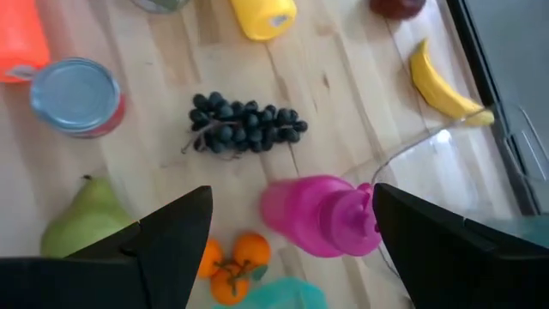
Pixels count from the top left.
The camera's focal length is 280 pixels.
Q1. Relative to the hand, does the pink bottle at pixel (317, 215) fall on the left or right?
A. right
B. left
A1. A. right

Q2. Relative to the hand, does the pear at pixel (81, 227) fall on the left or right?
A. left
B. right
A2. A. left

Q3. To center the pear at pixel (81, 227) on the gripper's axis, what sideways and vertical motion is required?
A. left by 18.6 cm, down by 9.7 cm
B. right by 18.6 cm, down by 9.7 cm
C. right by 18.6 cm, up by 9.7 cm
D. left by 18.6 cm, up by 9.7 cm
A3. A. left by 18.6 cm, down by 9.7 cm

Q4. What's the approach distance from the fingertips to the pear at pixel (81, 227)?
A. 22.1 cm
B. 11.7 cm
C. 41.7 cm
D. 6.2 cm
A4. B. 11.7 cm

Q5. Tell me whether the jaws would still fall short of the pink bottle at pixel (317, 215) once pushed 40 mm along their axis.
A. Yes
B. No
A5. A. Yes

